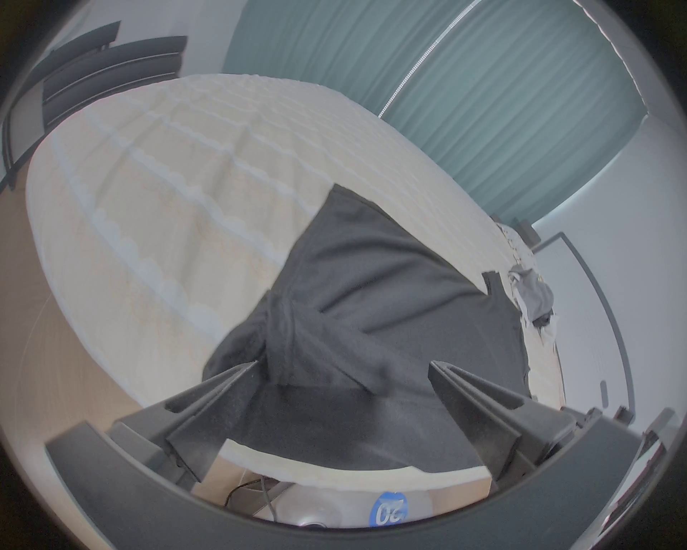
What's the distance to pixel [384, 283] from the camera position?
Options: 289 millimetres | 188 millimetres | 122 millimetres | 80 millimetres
188 millimetres
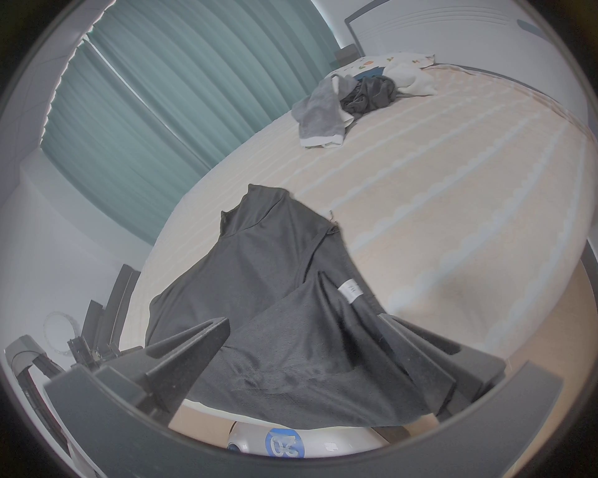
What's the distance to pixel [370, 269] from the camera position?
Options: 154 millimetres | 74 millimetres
154 millimetres
